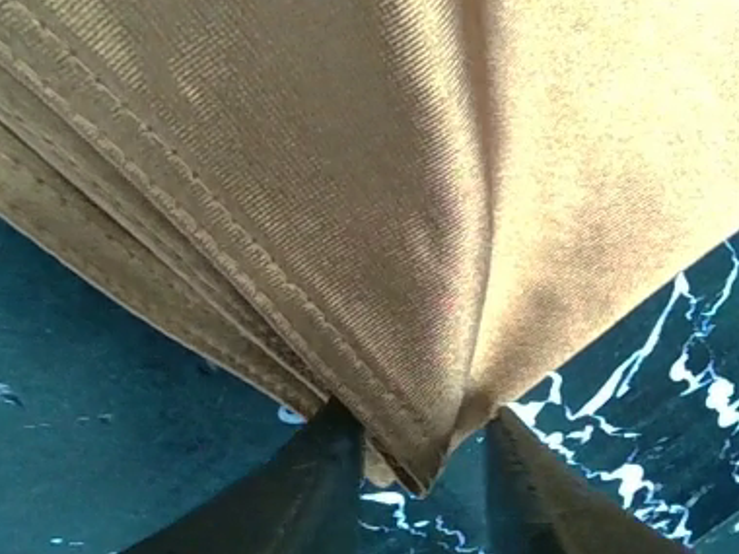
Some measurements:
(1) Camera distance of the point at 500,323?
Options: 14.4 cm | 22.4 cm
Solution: 14.4 cm
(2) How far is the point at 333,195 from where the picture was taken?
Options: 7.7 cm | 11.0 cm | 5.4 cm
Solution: 11.0 cm
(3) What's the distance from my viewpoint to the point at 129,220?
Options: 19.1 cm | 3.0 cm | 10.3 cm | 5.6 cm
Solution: 10.3 cm
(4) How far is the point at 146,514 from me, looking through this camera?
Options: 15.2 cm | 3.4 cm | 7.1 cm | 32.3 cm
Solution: 15.2 cm
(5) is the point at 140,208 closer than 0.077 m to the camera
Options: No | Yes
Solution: No
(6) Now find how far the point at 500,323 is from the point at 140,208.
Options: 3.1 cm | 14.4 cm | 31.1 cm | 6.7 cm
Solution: 6.7 cm
